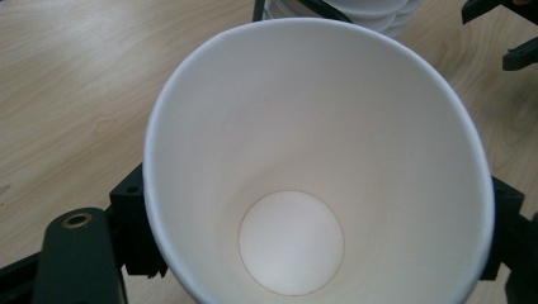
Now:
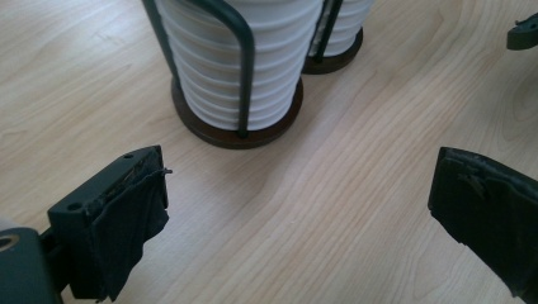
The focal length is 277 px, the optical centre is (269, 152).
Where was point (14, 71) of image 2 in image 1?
[103, 68]
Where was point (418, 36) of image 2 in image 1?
[429, 59]
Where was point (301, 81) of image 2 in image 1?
hidden
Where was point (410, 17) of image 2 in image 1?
[422, 44]
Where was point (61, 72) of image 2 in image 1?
[141, 71]
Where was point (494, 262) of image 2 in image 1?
on the gripper
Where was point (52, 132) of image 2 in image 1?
[139, 119]
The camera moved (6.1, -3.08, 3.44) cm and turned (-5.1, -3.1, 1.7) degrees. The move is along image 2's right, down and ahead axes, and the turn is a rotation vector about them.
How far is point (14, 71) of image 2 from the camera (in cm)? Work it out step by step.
In image 1: (103, 68)
Lens distortion: small
With the camera's turn undone = (103, 68) rotated by (5.1, 3.1, -1.7) degrees = (115, 48)
Disparity in x = 115 - 14 = 101 px
Pixels from centre = 115 - 269 = -154 px
Depth = (focal length · move right - pixels from centre · move ahead) / disparity = (277 · 6.1 - (-154) · 3.44) / 101 = (1689.7 - (-529.76)) / 101 = 2219.46 / 101 = 22.0 cm
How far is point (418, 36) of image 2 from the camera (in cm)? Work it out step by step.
In image 1: (429, 59)
Lens distortion: small
With the camera's turn undone = (429, 59) rotated by (5.1, 3.1, -1.7) degrees = (453, 21)
Disparity in x = 453 - 418 = 35 px
Pixels from centre = 453 - 269 = 184 px
Depth = (focal length · move right - pixels from centre · move ahead) / disparity = (277 · 6.1 - 184 · 3.44) / 35 = (1689.7 - 632.96) / 35 = 1056.74 / 35 = 30.2 cm
